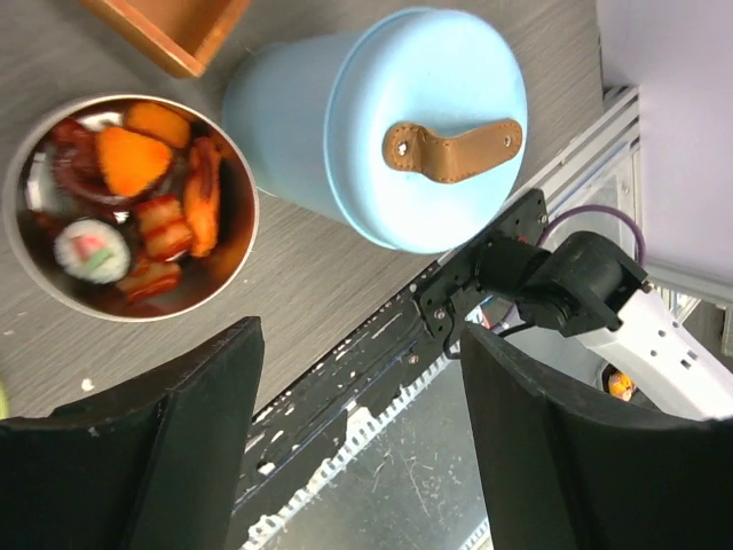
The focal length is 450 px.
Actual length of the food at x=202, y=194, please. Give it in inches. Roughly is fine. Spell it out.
three inches
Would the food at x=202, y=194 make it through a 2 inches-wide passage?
yes
